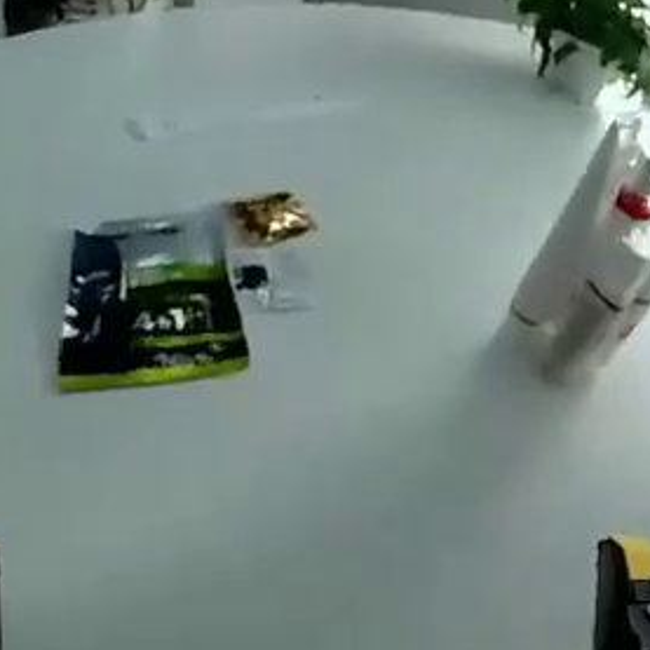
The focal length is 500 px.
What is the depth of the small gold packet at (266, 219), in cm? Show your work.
Real size ≈ 6.0 cm
Opposite edges: (238, 225), (308, 211)
Apparent size = √((308 − 238)² + (225 − 211)²) = 71 px
Distance = focal length × real size / apparent size = 500 × 6.0 / 71 = 42.3 cm
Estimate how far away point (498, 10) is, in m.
2.202
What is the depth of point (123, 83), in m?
0.577
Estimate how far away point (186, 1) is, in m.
2.369
